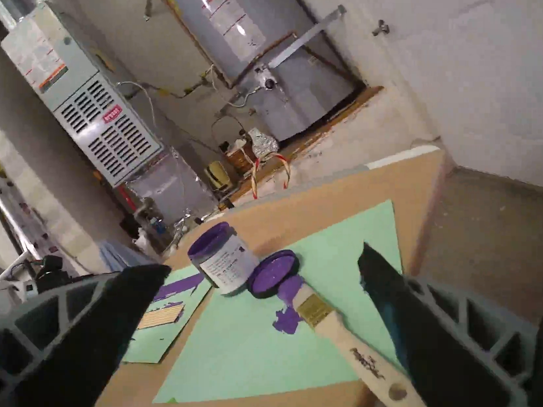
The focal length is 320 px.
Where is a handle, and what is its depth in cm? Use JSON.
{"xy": [385, 380], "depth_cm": 18.1}
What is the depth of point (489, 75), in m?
1.025
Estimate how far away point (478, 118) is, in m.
1.237
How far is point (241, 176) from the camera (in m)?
2.047
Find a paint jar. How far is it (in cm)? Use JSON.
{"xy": [219, 253], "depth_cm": 40.0}
